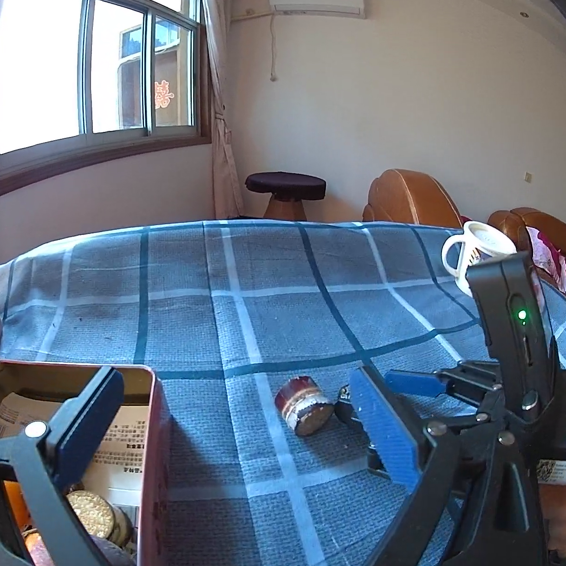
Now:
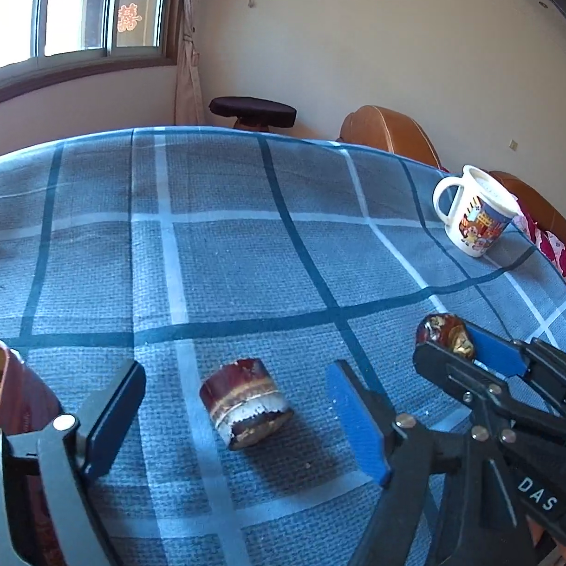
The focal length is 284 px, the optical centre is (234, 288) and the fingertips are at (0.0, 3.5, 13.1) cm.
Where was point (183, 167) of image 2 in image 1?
[245, 255]
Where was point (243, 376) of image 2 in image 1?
[302, 384]
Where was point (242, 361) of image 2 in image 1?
[301, 377]
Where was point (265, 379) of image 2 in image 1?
[316, 387]
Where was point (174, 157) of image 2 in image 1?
[238, 247]
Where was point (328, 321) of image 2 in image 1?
[357, 359]
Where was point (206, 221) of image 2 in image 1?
[266, 295]
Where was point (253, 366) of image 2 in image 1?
[308, 380]
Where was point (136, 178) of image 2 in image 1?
[211, 263]
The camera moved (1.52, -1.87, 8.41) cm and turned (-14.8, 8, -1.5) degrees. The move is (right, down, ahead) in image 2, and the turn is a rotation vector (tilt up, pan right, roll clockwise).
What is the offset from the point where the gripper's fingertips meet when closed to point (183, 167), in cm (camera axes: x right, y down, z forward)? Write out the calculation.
In image 1: (245, 255)
Lens distortion: too large to triangulate
Depth by eye: about 23.6 cm
Right of the camera: about -4.6 cm
Down from the camera: about -10.9 cm
From the fingertips = (right, down, depth) - fingertips = (-4.6, -10.9, 23.6) - (0.0, 3.5, 13.1) = (-4.6, -14.4, 10.5) cm
Between the fingers? no
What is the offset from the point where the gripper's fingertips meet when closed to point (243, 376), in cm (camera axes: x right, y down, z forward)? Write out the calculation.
In image 1: (302, 384)
Lens distortion: too large to triangulate
Depth by eye: about 11.4 cm
Right of the camera = (x - centre x) * depth / focal length = (243 - 234) * 11.4 / 284 = 0.4 cm
Down from the camera = (y - centre y) * depth / focal length = (376 - 288) * 11.4 / 284 = 3.5 cm
From the fingertips = (right, down, depth) - fingertips = (0.4, 3.5, 11.4) - (0.0, 3.5, 13.1) = (0.4, 0.0, -1.7) cm
Between the fingers? yes
